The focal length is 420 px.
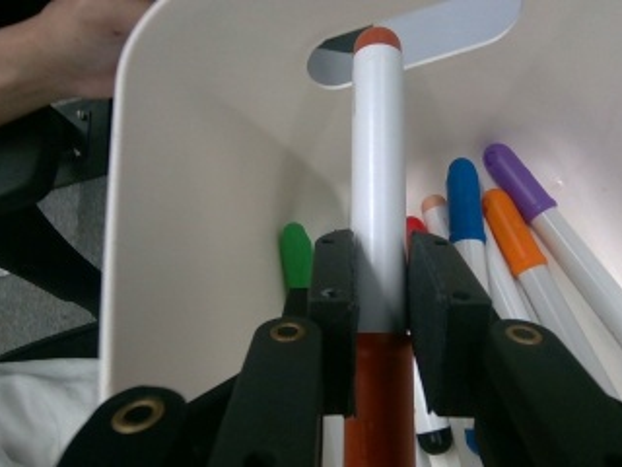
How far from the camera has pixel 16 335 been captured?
1.08m

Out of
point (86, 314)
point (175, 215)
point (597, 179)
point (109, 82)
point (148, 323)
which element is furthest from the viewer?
point (86, 314)

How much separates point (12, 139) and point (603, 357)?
374mm

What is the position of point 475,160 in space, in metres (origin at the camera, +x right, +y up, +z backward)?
(0.090, 0.040, -0.225)

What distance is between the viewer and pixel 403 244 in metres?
0.11

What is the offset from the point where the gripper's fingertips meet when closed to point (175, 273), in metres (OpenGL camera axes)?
(-0.052, -0.004, -0.004)

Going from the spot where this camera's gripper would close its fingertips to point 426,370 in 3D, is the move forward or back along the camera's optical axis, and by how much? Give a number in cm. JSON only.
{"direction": "back", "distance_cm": 3.0}

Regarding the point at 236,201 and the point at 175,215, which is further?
the point at 236,201

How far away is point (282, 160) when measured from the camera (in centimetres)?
19.9

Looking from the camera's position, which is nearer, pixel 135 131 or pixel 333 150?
pixel 135 131

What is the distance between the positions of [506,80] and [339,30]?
3.39 inches

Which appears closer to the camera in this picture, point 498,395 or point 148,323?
point 498,395

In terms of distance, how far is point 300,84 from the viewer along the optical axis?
0.557 feet

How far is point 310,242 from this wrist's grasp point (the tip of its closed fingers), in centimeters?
11.0

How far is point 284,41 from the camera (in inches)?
5.95

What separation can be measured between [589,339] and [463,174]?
9.8 cm

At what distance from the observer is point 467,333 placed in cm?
7.2

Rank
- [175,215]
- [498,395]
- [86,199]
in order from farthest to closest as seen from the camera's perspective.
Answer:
[86,199] → [175,215] → [498,395]

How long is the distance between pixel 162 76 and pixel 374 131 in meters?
0.07

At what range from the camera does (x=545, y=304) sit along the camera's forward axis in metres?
0.19

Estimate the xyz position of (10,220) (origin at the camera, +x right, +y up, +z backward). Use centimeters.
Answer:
(-24.2, 1.0, -35.6)

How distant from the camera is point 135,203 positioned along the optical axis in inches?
4.19

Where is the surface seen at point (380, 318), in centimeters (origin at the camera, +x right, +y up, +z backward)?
(1.6, -1.9, -9.4)

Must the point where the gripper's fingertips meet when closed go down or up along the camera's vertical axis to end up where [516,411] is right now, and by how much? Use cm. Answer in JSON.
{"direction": "down", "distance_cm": 1.8}

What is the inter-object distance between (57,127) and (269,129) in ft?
0.71

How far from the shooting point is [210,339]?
0.11 m

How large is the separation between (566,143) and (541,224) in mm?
46
